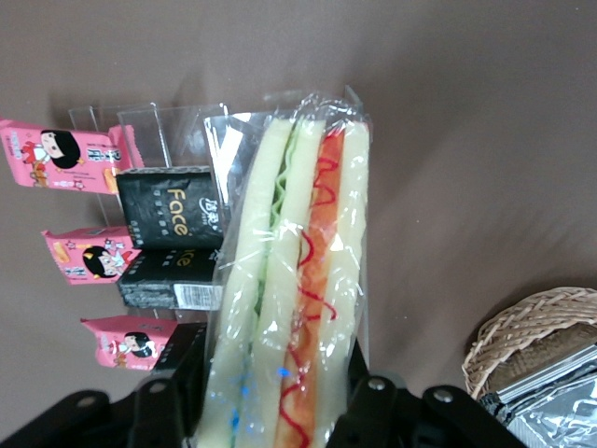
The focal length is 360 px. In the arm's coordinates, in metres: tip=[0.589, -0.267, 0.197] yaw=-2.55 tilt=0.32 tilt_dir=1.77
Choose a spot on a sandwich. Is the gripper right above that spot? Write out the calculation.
Sandwich: pixel (298, 280)
Going straight down, the gripper lands at: (280, 348)
Gap right in the image: about 0.009 m
Gap up in the image: about 0.035 m
Image right, in the arm's axes = (cos(yaw), sin(yaw)) = (cos(-2.55), sin(-2.55)) = (-0.830, -0.558)
Image up, in the arm's axes = (-sin(yaw), cos(yaw)) = (0.558, -0.830)
Move = gap right * image right + gap up * image up = 0.009 * (-0.830, -0.558) + 0.035 * (0.558, -0.830) = (0.012, -0.034) m
Target = tip + move = (0.589, -0.267) + (0.012, -0.034) = (0.601, -0.301) m
Distance to move = sqrt(0.012^2 + (-0.034)^2) = 0.036 m
Lined up (within 0.02 m)? 0.036 >= 0.02, so no
